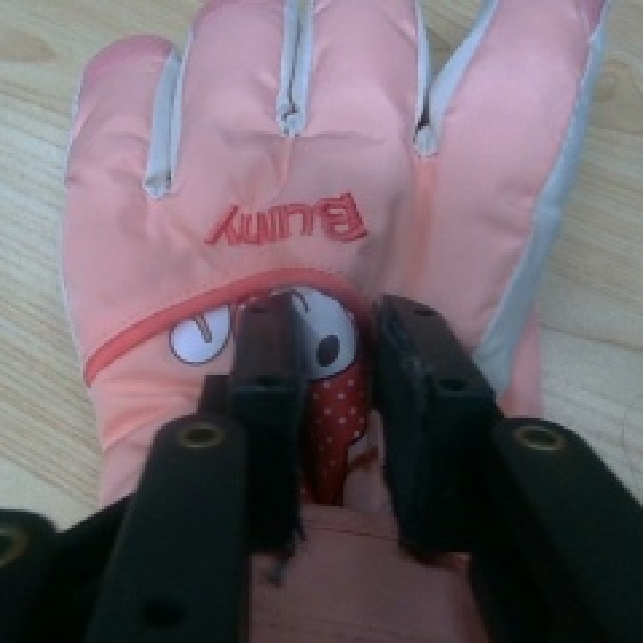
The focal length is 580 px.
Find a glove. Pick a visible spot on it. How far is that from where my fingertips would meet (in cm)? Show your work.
Where the fingertips would meet: at (323, 354), depth: about 11.2 cm
Glove: at (288, 167), depth: about 9.8 cm
Ahead = object depth - fingertip depth = 9.8 - 11.2 = -1.4 cm
Right of the fingertips: about -0.7 cm
Down from the fingertips: about -3.2 cm
Straight-line distance = sqrt(ahead^2 + right^2 + down^2) = sqrt((-1.4)^2 + (-0.7)^2 + (-3.2)^2) = 3.6 cm
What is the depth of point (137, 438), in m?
0.09
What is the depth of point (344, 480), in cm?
9.3
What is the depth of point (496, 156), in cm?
10.1
